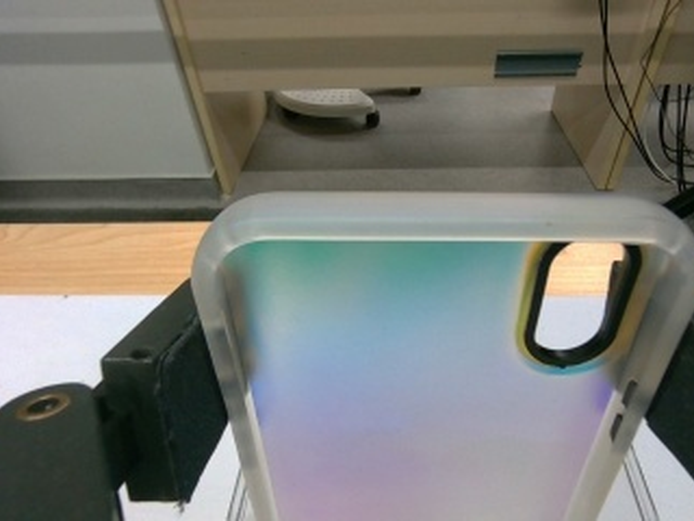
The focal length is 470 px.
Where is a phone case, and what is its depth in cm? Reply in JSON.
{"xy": [413, 415], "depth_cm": 8.4}
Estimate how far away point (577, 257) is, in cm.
30.0
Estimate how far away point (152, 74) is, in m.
1.22
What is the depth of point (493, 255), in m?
0.07
